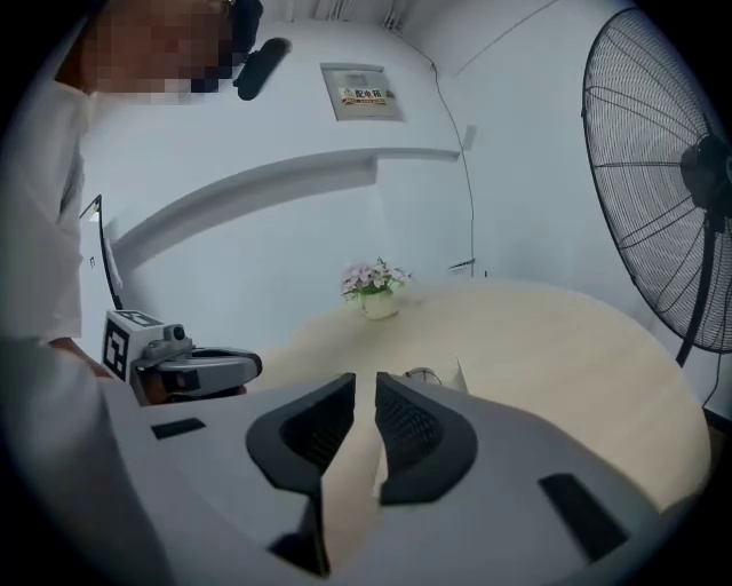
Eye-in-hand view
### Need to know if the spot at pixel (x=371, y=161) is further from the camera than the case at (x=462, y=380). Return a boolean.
true

